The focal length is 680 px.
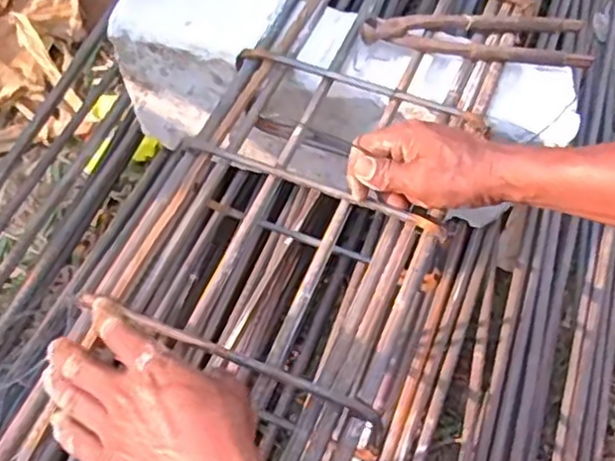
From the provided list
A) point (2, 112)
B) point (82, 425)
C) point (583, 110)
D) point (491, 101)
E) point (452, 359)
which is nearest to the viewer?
point (82, 425)

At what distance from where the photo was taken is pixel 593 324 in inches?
29.63

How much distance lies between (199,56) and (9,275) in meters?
0.461

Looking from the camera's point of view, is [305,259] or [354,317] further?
[305,259]

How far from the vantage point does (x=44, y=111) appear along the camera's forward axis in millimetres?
1089

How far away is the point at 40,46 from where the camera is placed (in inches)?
43.70

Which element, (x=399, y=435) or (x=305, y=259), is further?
(x=305, y=259)

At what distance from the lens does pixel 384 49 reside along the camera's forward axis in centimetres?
67.1

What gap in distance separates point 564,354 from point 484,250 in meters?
0.169

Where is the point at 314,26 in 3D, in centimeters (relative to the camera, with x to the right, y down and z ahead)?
(0.9, -20.4, 69.5)

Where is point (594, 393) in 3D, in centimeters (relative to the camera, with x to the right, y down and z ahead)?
(31.1, 17.6, 70.8)

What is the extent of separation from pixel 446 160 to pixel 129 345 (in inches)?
10.10

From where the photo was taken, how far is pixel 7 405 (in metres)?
0.706

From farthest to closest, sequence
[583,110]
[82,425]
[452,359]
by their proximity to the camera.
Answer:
1. [583,110]
2. [452,359]
3. [82,425]

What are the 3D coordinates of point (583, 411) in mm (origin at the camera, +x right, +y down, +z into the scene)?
(294, 193, 695)

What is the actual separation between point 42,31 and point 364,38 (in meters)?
0.672

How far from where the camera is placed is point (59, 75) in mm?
1109

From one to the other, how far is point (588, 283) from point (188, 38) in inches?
20.87

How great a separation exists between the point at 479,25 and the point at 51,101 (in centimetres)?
70.1

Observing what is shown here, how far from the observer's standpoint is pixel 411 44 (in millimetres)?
659

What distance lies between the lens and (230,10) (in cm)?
71.8

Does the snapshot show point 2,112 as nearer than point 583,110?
No

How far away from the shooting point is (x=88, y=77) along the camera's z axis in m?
1.117
